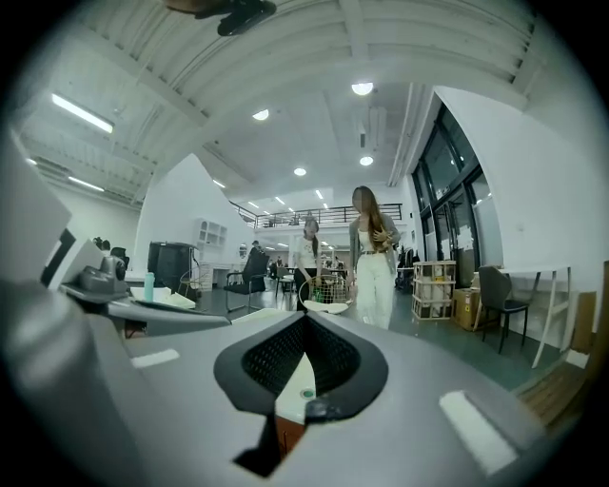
(1) Could you estimate how far the spot at pixel (336, 114) is from the camera in centimetres?
Solution: 338cm
(2) Say the depth of the spot at pixel (262, 184). In centimetres, please.
Solution: 667cm
(3) Now find how far the spot at pixel (238, 147) is from the spot at pixel (405, 305). In centimetres, please.
Solution: 704cm
(4) 1600cm — is the spot at pixel (235, 192) closer than that to the camera?
Solution: Yes
(5) I'm trying to tell which is farther from the camera, the spot at pixel (336, 211) or the spot at pixel (405, 305).
Solution: The spot at pixel (336, 211)
(6) Where along the depth axis is the spot at pixel (238, 147), counting from the camera in centimetres?
Solution: 461cm
(7) Less than 800cm between the lens and the spot at pixel (298, 136)?
Solution: Yes
